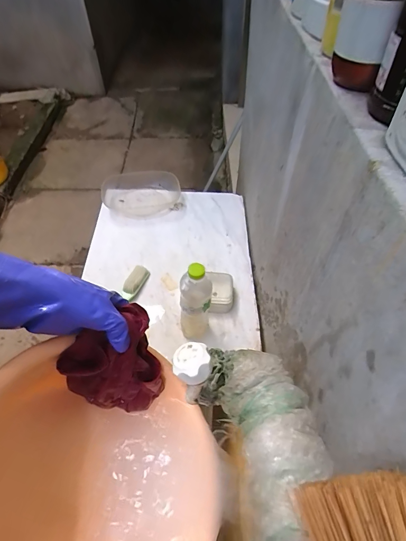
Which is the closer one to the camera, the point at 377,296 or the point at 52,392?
the point at 377,296

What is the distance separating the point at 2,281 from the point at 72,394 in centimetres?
22.6

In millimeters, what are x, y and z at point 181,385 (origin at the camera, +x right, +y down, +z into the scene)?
(-36, 188, 522)

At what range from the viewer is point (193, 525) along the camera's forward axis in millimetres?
429

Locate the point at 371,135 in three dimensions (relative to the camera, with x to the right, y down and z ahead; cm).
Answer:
(14.8, -11.8, 28.2)

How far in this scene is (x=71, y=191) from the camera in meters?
1.644

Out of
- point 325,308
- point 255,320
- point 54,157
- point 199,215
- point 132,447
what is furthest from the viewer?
point 54,157

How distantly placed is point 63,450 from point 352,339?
407 millimetres

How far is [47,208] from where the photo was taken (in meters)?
1.583

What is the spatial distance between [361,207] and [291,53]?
0.370 meters

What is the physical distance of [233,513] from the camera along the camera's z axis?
52.4cm

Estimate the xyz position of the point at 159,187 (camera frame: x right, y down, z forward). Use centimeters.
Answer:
(-13.8, -26.5, 102.9)

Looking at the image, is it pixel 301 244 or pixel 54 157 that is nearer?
pixel 301 244

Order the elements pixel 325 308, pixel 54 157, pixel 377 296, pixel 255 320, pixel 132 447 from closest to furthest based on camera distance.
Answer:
pixel 377 296 → pixel 325 308 → pixel 132 447 → pixel 255 320 → pixel 54 157

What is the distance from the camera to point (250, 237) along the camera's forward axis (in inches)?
34.77

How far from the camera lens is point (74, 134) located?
2.012m

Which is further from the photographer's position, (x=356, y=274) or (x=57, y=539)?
(x=57, y=539)

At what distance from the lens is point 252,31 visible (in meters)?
0.767

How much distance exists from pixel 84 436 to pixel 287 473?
0.316m

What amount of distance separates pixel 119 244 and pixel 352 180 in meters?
0.717

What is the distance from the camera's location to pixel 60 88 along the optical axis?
2132 millimetres

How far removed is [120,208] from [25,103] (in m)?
1.704

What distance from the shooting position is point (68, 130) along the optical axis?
2.016 metres
